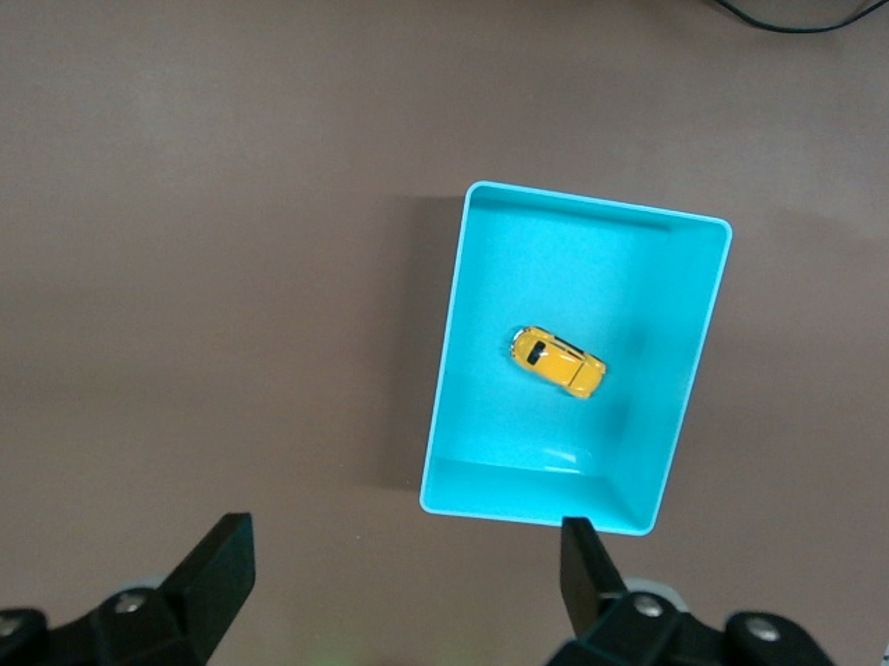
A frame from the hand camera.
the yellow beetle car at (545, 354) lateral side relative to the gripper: Right
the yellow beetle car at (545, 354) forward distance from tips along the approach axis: 39.2 cm
